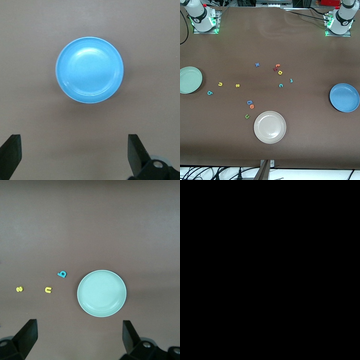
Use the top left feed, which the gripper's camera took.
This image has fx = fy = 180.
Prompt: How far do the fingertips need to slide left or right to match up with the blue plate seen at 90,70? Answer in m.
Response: Roughly 0.020 metres right.

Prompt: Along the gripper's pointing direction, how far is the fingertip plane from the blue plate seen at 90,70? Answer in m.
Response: The blue plate seen at 90,70 is 0.390 metres ahead.

